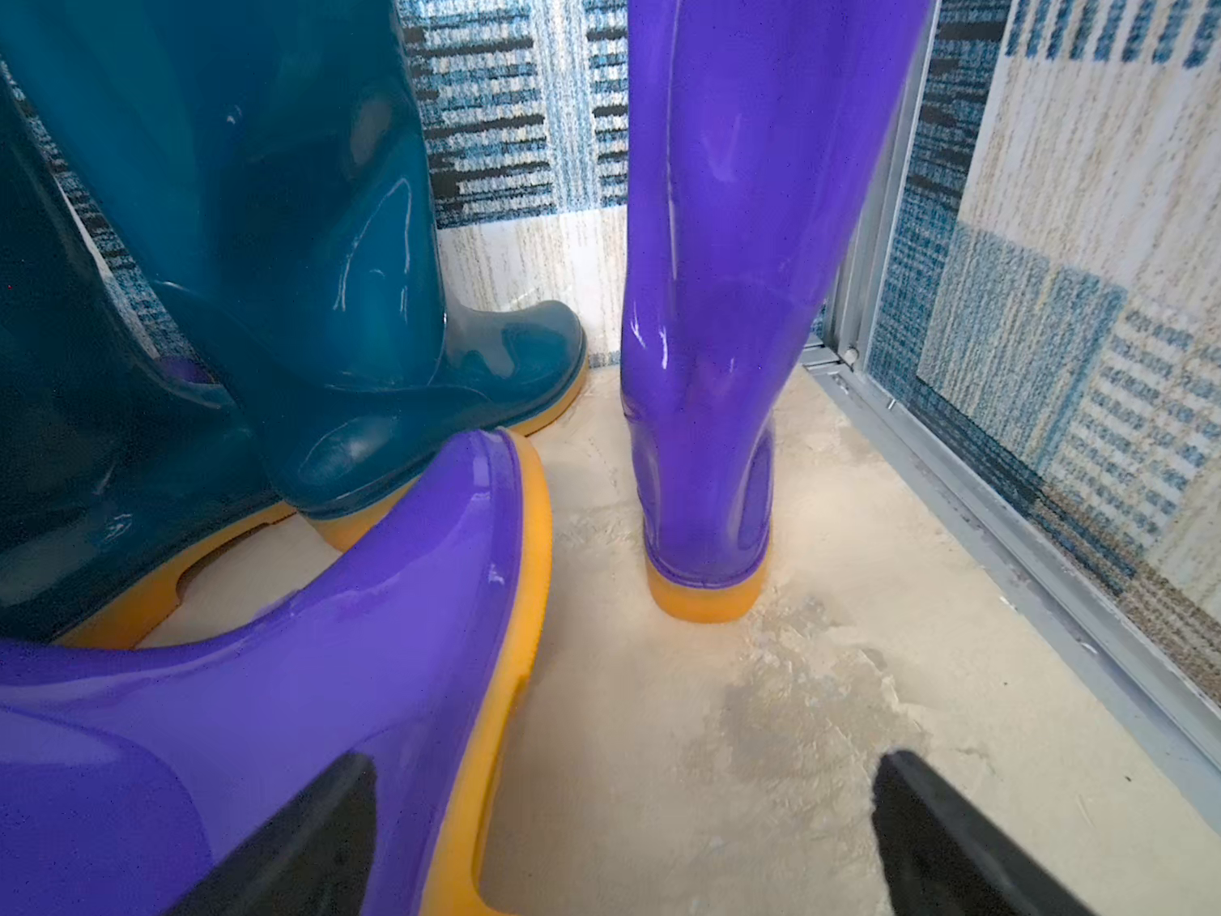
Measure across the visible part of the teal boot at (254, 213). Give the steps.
Physical span: about 14.3 cm
Edges: (151, 280), (417, 110)
Span in pixels = sqrt((417 - 151)^2 + (280 - 110)^2) = 316 px
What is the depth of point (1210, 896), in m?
0.173
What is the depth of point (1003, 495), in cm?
36.7
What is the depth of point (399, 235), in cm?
27.5
